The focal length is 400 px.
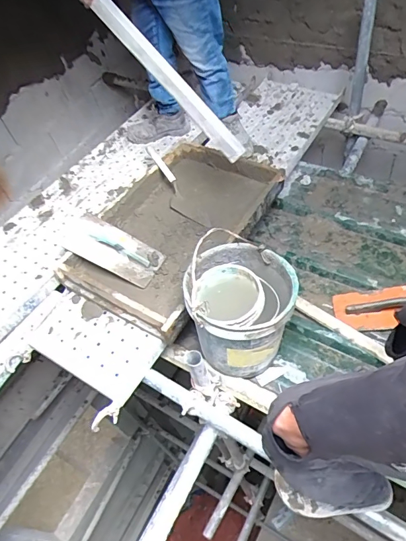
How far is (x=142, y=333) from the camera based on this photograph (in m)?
1.298

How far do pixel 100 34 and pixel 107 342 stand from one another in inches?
80.11

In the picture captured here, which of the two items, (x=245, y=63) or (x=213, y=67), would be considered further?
(x=245, y=63)

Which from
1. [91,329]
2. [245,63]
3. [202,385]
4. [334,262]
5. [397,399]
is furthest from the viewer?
[245,63]

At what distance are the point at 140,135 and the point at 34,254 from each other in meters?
0.803

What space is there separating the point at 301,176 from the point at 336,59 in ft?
2.498

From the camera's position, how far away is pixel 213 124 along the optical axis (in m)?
1.350

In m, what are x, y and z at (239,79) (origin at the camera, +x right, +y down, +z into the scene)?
(0.209, -1.089, 2.282)

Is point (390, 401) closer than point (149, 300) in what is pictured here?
Yes

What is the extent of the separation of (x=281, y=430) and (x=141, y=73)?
7.910ft

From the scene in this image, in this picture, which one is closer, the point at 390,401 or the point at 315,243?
the point at 390,401

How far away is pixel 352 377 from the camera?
613 millimetres

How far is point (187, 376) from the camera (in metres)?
1.314

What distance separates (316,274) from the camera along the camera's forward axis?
4.870ft

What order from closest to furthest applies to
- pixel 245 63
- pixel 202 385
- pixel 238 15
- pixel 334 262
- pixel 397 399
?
pixel 397 399 → pixel 202 385 → pixel 334 262 → pixel 238 15 → pixel 245 63

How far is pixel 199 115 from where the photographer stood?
1.326m

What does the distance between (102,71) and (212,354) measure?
2.145 m

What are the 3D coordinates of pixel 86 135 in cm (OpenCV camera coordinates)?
(-75.9, -88.1, 262.4)

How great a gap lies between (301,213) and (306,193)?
13.0 cm

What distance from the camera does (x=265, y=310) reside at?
1.108m

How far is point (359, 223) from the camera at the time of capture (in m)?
1.610

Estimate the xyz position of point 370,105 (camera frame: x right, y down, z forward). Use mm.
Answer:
(868, -855, 2078)

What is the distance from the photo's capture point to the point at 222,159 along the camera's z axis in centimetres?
172.5
